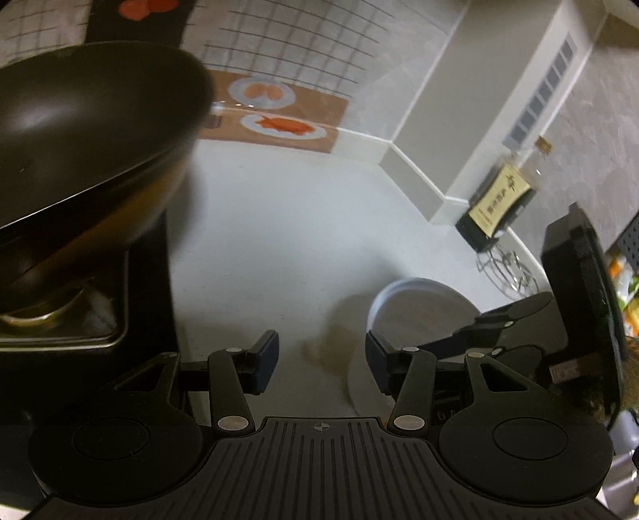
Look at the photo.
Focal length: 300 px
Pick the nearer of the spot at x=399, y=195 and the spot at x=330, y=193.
That's the spot at x=330, y=193.
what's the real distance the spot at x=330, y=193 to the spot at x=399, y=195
Around 17.5cm.
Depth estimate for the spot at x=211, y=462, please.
Roughly 4.7cm.
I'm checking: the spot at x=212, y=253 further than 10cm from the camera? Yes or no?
yes
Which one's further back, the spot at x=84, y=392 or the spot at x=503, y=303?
The spot at x=503, y=303 is the more distant one.
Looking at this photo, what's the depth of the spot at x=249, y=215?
35.0cm, roughly.
